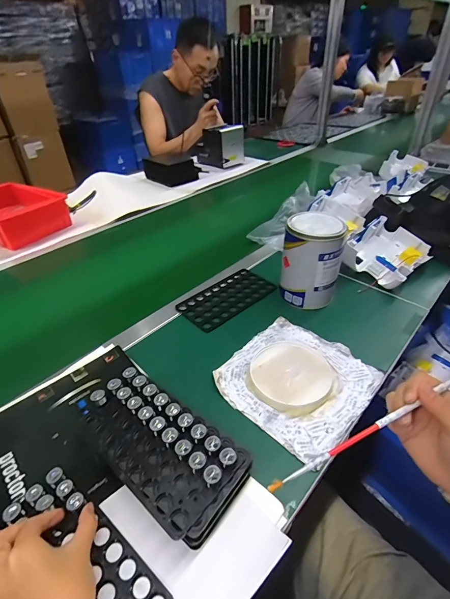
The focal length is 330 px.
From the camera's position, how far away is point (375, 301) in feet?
2.186

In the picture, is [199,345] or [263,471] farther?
[199,345]

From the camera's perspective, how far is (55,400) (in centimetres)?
47.1

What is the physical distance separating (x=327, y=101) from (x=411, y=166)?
1.807ft

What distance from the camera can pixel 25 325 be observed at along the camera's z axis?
1145 mm

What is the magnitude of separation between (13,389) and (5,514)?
92.0 centimetres

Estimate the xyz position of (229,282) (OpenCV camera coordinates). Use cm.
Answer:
(0.9, -3.5, 69.7)

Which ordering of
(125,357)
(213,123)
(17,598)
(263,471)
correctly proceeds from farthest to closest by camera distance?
(213,123)
(125,357)
(263,471)
(17,598)

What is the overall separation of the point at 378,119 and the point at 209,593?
2.617m

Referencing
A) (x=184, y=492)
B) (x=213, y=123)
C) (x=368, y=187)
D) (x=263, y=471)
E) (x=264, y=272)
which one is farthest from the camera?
(x=213, y=123)

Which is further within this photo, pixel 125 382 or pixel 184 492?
pixel 125 382

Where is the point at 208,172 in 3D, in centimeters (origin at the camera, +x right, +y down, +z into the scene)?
(-6.7, -51.4, 132.1)

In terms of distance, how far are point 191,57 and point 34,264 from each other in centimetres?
105.7

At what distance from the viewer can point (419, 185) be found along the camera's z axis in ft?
3.384

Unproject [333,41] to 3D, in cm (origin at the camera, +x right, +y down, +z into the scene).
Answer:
(47.3, -112.5, 142.6)

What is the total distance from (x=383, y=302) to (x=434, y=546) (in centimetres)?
53.9

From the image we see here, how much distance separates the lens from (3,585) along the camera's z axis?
262 mm

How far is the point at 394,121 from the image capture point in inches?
86.05

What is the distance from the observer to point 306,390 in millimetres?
470

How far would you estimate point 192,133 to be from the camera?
1432 millimetres

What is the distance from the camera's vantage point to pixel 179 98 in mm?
1502

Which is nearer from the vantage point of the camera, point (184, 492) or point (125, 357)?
point (184, 492)

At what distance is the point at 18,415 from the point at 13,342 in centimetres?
80.3
